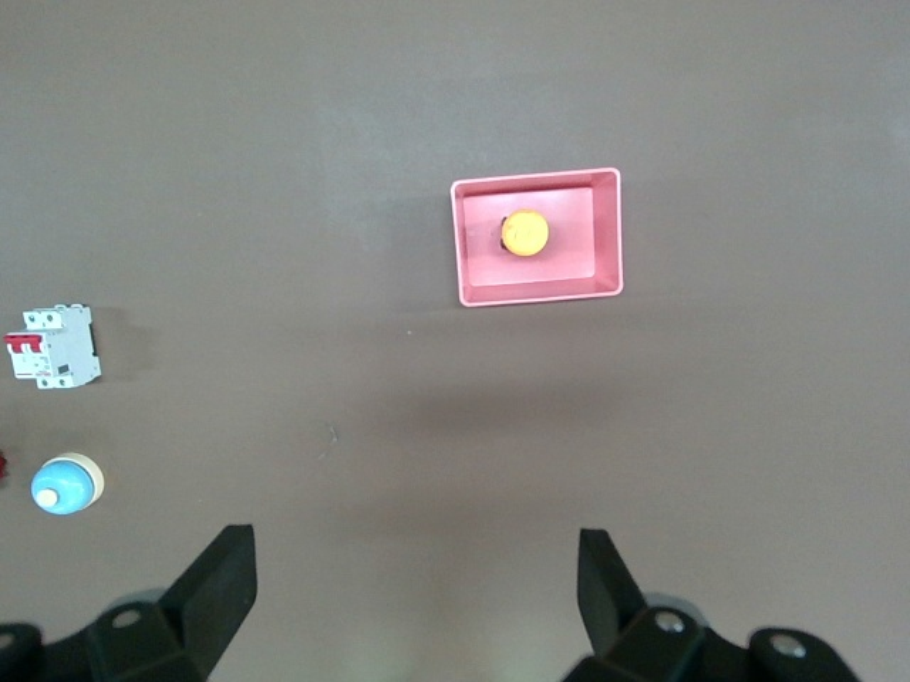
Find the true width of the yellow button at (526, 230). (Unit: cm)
3.8 centimetres

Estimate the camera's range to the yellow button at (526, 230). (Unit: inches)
18.1 inches

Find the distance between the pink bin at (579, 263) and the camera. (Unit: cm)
54.8 centimetres

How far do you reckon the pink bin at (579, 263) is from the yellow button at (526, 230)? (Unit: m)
0.110 metres

